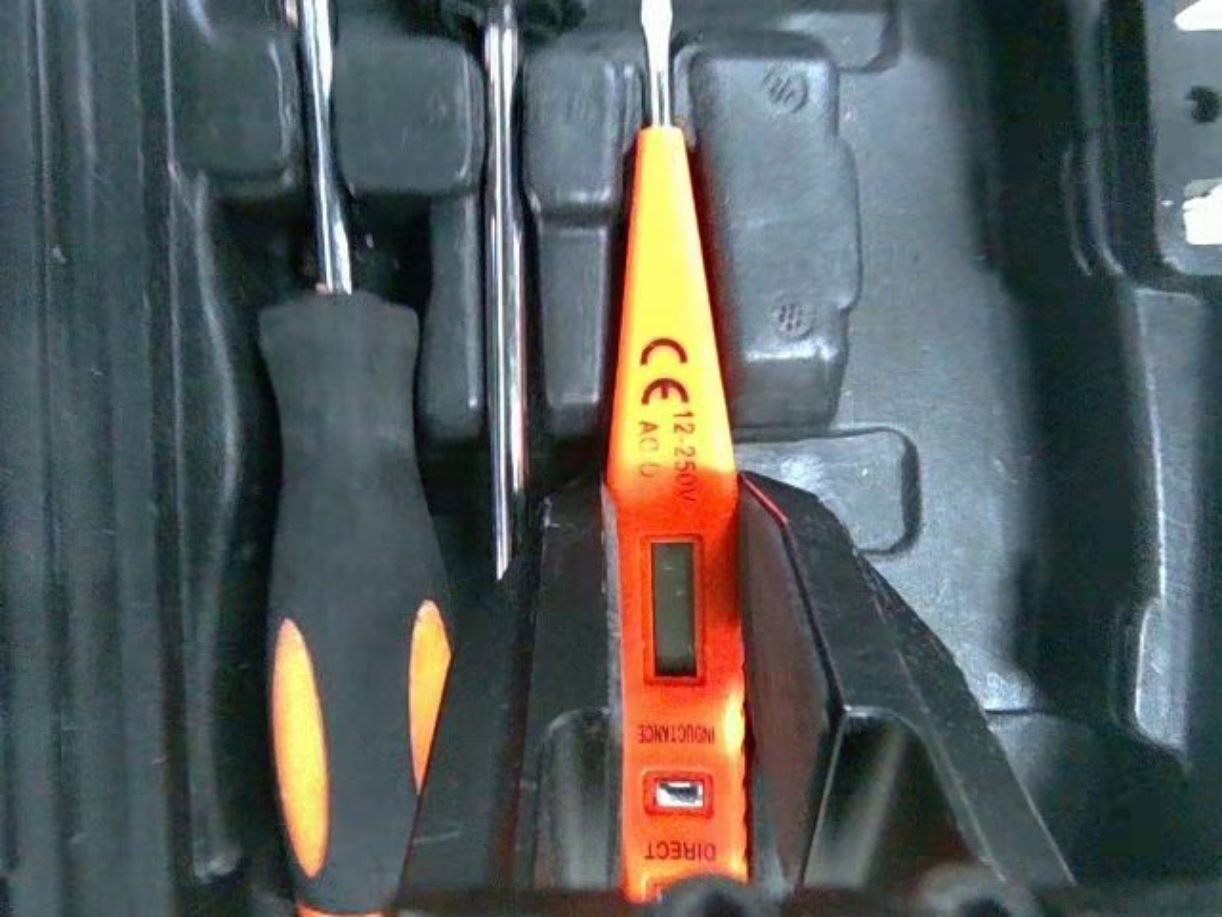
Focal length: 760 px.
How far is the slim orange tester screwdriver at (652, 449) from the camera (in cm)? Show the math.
Physical size ≈ 1.5 cm
Endpoints: (609, 451), (730, 447)
Apparent size = √((730 − 609)² + (451 − 447)²) = 121 px
Distance = focal length × physical size / apparent size = 760 × 1.5 / 121 = 9.4 cm
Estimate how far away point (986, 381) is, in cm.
11.3
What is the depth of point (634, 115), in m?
0.10
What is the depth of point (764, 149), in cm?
9.5
